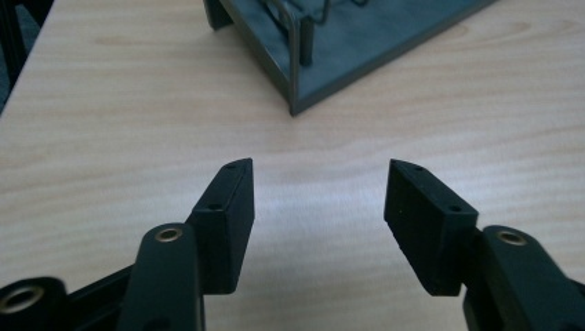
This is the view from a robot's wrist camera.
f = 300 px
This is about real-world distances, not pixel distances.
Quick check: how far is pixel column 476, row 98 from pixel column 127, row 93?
210 mm
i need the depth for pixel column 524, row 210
149 mm
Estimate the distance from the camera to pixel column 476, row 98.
184 mm
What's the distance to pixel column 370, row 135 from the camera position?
166 mm
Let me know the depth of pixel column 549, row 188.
155 mm
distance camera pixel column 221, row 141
160 mm
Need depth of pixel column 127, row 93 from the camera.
173 mm
